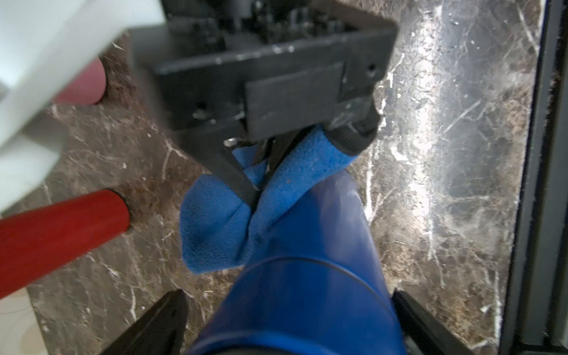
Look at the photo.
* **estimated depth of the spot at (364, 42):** 2.1 inches.
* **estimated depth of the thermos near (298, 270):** 2.9 inches.
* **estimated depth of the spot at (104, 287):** 13.8 inches.
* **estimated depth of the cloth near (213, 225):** 5.5 inches.
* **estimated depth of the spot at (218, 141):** 3.4 inches.
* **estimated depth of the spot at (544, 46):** 7.9 inches.
